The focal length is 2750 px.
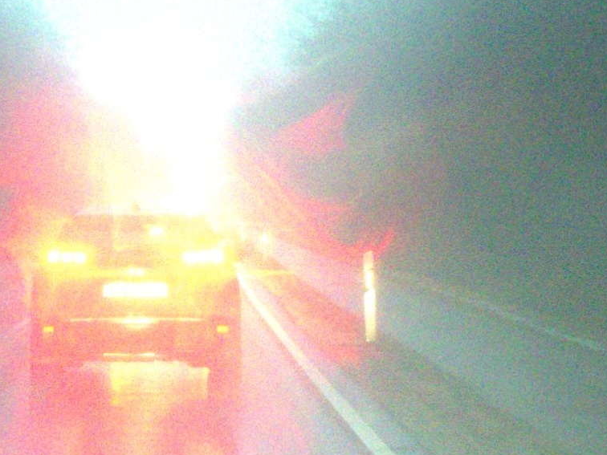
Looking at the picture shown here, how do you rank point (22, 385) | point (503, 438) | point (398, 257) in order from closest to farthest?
point (503, 438) → point (22, 385) → point (398, 257)

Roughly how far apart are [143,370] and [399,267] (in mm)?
11079

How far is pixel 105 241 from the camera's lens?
2159 centimetres

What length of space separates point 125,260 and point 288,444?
1925mm

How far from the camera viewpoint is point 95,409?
843 inches

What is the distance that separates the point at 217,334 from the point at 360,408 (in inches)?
59.9

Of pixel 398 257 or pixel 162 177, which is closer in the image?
pixel 162 177

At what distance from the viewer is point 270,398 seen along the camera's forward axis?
71.0ft

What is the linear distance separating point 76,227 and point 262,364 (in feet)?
5.95

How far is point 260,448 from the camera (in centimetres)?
2178

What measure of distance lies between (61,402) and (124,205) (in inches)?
63.9

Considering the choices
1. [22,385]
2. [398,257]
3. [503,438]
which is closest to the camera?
[503,438]

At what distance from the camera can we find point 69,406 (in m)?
21.6

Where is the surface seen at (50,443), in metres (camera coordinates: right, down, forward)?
(-1.98, 1.68, 21.48)

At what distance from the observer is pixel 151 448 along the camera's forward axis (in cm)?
2166

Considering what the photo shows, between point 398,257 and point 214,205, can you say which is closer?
point 214,205

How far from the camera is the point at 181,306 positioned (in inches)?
850

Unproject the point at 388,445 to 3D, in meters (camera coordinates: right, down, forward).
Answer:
(0.54, 1.39, 17.63)

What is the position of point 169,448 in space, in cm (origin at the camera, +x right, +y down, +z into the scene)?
(-106, 173, 2167)

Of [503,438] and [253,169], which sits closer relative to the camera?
[503,438]

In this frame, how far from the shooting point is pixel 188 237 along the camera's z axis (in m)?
21.7

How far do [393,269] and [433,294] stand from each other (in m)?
0.57

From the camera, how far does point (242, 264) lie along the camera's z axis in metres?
21.7
